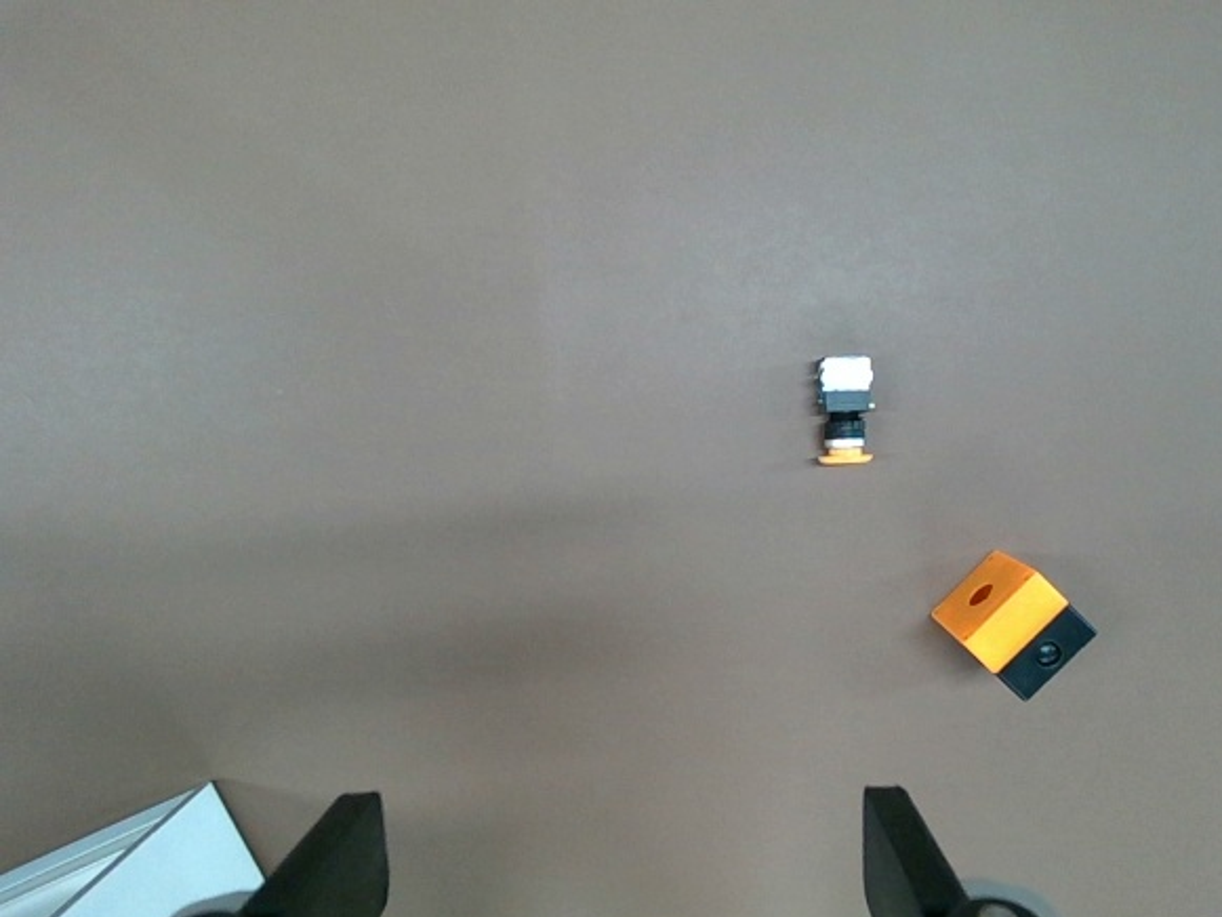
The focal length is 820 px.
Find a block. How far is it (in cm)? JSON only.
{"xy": [1006, 615], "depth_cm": 55.7}
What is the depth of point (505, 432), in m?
0.604
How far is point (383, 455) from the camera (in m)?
0.605
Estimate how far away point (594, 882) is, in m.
0.668
